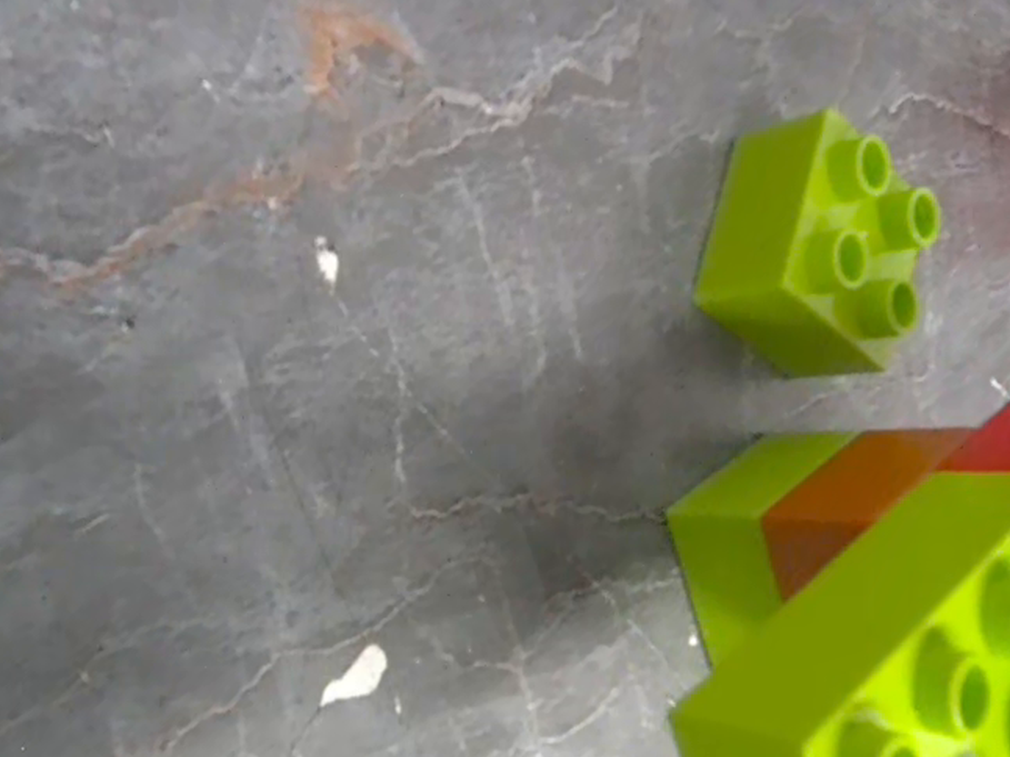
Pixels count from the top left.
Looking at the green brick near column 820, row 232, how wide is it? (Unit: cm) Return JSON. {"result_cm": 3.6}
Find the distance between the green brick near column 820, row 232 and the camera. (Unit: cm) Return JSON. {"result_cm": 17.3}
